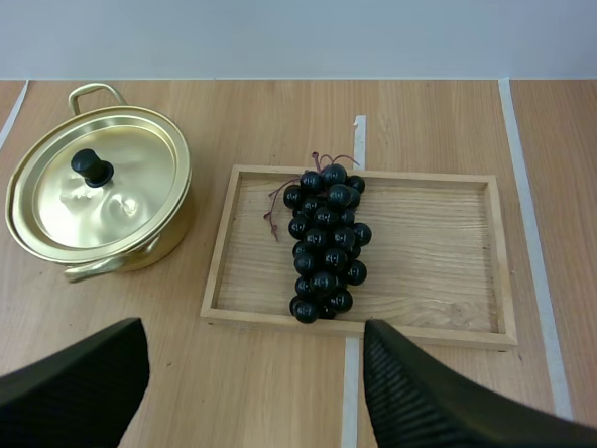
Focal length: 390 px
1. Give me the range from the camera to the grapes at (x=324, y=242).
12.7 in
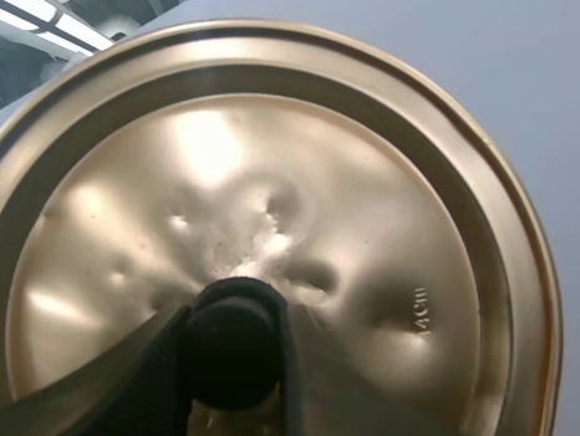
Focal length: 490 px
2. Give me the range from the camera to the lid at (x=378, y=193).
5.5 in
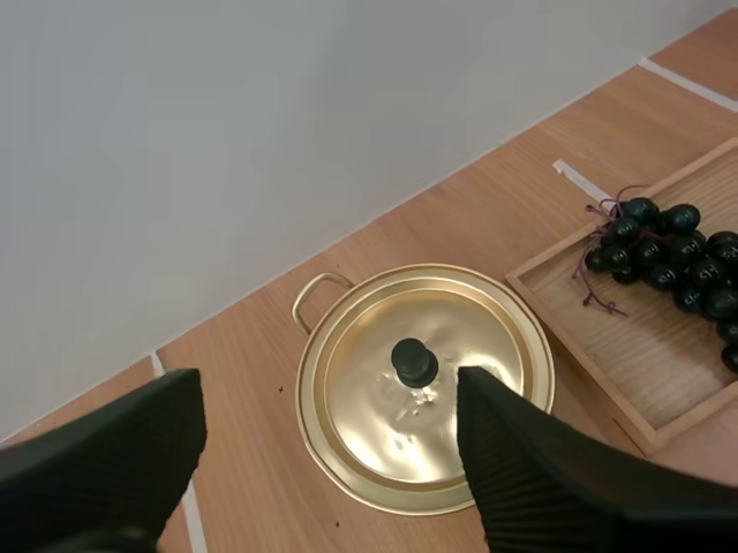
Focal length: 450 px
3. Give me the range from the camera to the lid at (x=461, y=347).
11.7 in
